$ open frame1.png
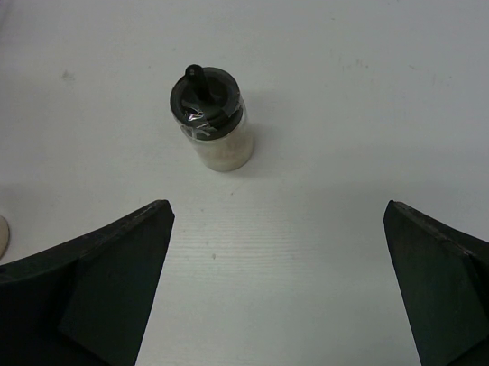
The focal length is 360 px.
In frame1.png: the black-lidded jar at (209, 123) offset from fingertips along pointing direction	13.3cm.
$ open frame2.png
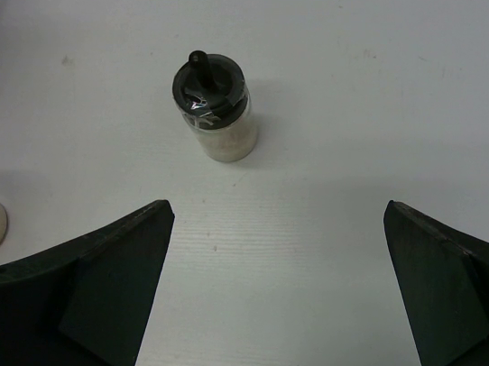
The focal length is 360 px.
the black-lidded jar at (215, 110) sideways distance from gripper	Left 5.0cm.
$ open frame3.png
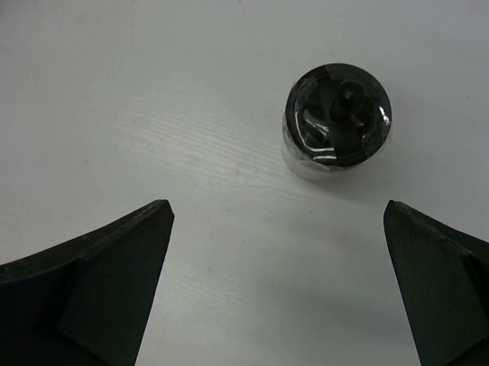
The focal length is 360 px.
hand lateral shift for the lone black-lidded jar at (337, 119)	Right 3.3cm.
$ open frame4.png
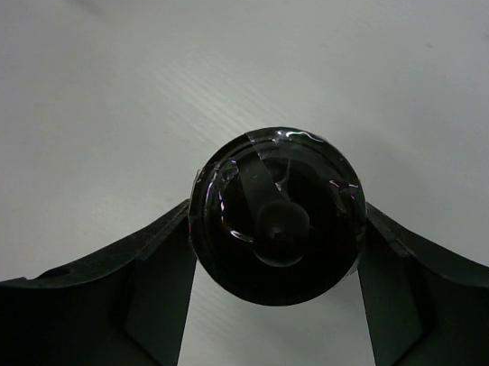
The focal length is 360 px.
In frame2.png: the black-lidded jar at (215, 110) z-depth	28.7cm.
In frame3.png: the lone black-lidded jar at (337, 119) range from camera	19.2cm.
